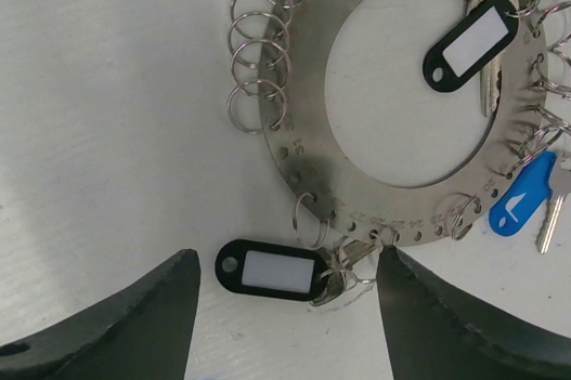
If you cropped rows off the top of the photo one at a time, which of the blue-capped key at [521, 194] or the black-capped key at [470, 44] would disappear first?
(1) the black-capped key
(2) the blue-capped key
Answer: (1)
Someone facing the camera is told to glance toward the black-capped key at [470, 44]. With 12 o'clock straight ahead, should they glance nearer 9 o'clock or 3 o'clock?
(1) 9 o'clock
(2) 3 o'clock
Answer: (1)
Is 'go right' good advice for getting the gripper to the blue-capped key at [521, 194], judging by the camera view?
(1) yes
(2) no
Answer: (1)
If objects in the photo were listed from top to bottom, which of the black-capped key at [470, 44] or the blue-capped key at [521, 194] would come earlier?
(1) the black-capped key
(2) the blue-capped key
Answer: (1)
